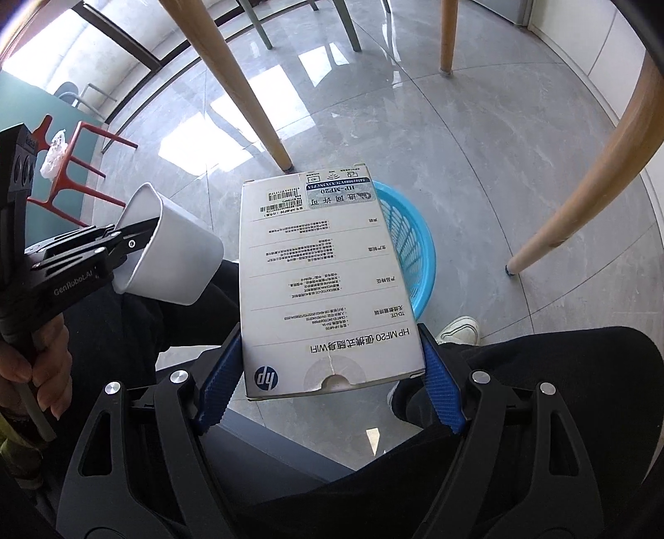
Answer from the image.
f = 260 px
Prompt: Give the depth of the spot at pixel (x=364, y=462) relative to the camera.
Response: 54.1 centimetres

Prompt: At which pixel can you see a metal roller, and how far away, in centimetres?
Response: not in this picture

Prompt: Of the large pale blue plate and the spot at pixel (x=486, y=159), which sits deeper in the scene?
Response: not in view

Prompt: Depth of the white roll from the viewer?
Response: no white roll in view

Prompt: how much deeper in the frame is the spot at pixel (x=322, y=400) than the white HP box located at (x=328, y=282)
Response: 48.6 centimetres

